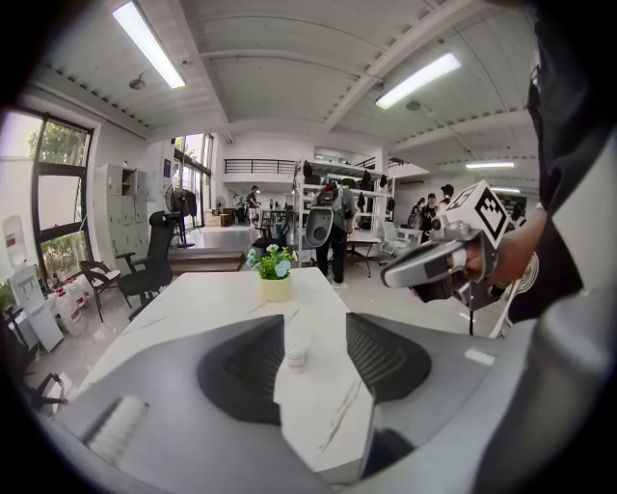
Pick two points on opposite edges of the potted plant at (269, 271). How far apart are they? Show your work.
Physical span ≈ 19.4 cm
Opposite edges: (265, 300), (274, 244)
Span in pixels = √((274 - 265)² + (300 - 244)²) = 57 px
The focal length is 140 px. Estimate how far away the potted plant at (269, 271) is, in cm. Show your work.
Depth = focal length × physical span / span in pixels = 140 × 19.4 / 57 = 47.6 cm
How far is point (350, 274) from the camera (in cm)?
238.1
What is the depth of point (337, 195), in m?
1.730
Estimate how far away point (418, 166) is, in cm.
337.7
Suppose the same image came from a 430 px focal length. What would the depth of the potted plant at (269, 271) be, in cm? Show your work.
Depth = focal length × physical span / span in pixels = 430 × 19.4 / 57 = 146.4 cm
